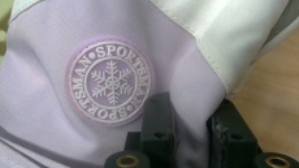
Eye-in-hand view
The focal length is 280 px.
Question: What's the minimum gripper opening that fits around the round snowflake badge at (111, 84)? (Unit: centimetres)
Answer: 2.7 cm

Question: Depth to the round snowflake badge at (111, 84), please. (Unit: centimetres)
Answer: 8.9 cm

